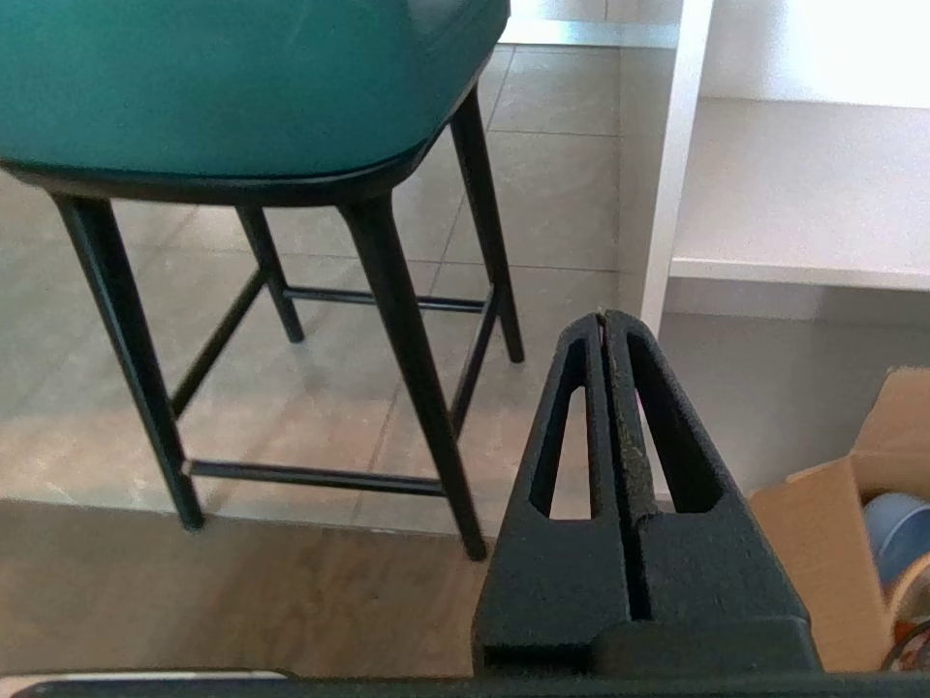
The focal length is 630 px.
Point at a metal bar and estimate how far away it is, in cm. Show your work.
Position in the image: (206, 468)
Edges: (188, 466), (442, 488)
Size in the image = sqrt((442 - 188)^2 + (488 - 466)^2) = 255 px
True size: about 32.6 cm
Distance = focal length * true size / size in the image = 630 * 32.6 / 255 = 80.5 cm
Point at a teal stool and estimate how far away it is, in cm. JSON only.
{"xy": [250, 105], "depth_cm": 39.8}
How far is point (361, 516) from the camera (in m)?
0.874
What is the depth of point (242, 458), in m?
0.944
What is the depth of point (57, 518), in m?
0.872
